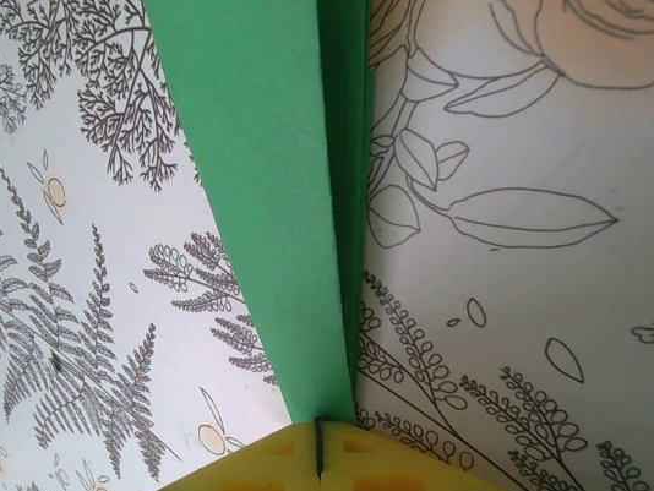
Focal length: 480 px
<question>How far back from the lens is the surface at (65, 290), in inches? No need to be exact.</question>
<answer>Approximately 5 inches</answer>
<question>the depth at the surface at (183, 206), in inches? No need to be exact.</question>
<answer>Approximately 4 inches</answer>
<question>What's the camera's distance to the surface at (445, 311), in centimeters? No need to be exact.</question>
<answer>Approximately 7 centimeters</answer>
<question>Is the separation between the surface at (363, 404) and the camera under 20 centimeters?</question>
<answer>Yes</answer>
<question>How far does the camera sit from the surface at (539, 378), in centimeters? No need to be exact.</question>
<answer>Approximately 7 centimeters</answer>
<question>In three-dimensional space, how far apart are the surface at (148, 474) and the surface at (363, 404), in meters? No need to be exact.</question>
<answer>Approximately 0.08 meters</answer>
